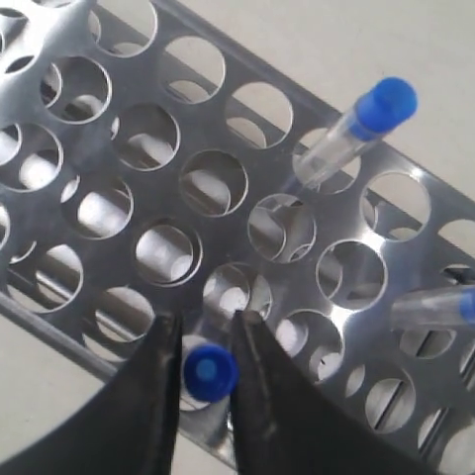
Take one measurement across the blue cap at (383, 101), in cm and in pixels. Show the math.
Physical size ≈ 1.1 cm
Opposite edges: (373, 88), (400, 124)
Apparent size = √((400 - 373)² + (124 - 88)²) = 45 px
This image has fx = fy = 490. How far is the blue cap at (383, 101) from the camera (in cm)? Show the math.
Distance = focal length × physical size / apparent size = 490 × 1.1 / 45 = 12.0 cm
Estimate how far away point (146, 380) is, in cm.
8.4
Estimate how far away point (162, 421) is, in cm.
7.4
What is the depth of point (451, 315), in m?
0.136
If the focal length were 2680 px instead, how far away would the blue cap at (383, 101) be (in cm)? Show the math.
Distance = focal length × physical size / apparent size = 2680 × 1.1 / 45 = 65.5 cm
